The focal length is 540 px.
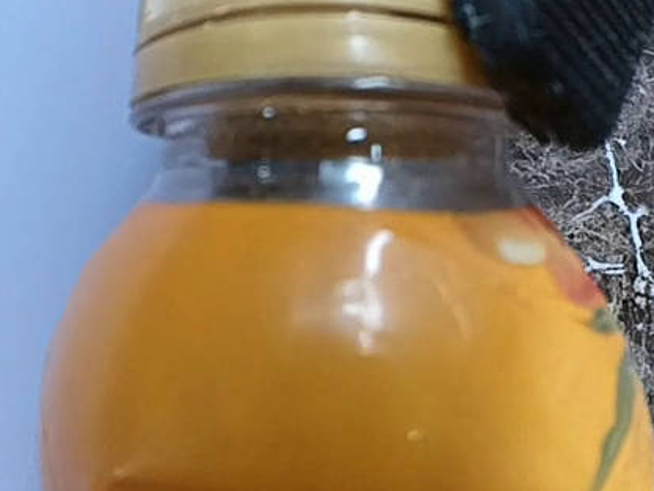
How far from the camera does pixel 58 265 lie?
24.96 inches

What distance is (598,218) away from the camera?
0.409 m

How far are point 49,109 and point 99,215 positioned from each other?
6.39 inches

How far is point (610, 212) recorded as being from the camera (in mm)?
406

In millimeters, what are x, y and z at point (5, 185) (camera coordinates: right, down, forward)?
(-392, -73, 574)

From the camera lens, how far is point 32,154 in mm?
609

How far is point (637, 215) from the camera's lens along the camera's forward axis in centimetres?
39.2

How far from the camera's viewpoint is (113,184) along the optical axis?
28.30 inches

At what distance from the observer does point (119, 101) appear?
734mm

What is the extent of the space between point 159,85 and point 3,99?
0.661 m

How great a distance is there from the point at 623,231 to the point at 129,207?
632 millimetres

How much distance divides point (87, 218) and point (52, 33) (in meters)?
0.263

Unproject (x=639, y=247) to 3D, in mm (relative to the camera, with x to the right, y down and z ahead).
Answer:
(249, 1, 380)

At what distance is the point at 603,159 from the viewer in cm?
42.9

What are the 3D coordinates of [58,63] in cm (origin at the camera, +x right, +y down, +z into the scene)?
(-36.5, -24.8, 64.3)

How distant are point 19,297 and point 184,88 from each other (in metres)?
0.638

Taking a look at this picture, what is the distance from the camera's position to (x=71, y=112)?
66.1 centimetres

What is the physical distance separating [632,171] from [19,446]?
723mm
